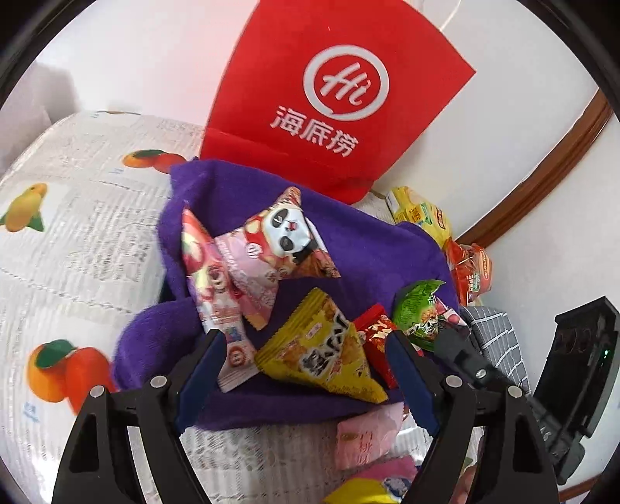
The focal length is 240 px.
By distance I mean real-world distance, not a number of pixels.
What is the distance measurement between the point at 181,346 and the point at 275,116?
0.714 feet

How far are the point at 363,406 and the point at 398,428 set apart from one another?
55 millimetres

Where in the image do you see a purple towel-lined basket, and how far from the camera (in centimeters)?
(372, 248), 29.1 centimeters

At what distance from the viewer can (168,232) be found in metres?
0.134

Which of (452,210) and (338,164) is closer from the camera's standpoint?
(338,164)

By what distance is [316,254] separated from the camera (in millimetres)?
158

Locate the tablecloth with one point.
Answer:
(70,240)

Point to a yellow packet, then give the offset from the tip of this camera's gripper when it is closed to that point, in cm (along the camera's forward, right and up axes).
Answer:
[326, 357], offset (0.0, 1.2, -1.6)

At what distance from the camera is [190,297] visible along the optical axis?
0.130 meters

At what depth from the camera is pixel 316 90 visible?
17.8cm

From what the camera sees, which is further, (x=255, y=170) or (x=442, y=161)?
(x=442, y=161)

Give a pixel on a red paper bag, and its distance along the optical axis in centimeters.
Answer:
(333, 93), 18.2 centimeters

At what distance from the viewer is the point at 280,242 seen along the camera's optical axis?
0.502 ft

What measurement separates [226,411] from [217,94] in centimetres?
25.7

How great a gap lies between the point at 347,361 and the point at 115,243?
0.193m

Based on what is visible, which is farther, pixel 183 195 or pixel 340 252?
pixel 340 252

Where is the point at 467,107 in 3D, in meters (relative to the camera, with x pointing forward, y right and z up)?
(0.270, 0.283, 0.283)

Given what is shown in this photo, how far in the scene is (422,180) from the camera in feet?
1.385

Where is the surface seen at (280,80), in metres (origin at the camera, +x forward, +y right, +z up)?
(0.168, -0.024, 0.174)

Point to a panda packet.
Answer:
[283,240]

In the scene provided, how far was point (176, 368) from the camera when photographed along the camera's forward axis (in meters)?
0.075

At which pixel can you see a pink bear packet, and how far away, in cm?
[217, 295], 13.8 cm

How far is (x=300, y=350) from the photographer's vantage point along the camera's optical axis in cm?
13.3
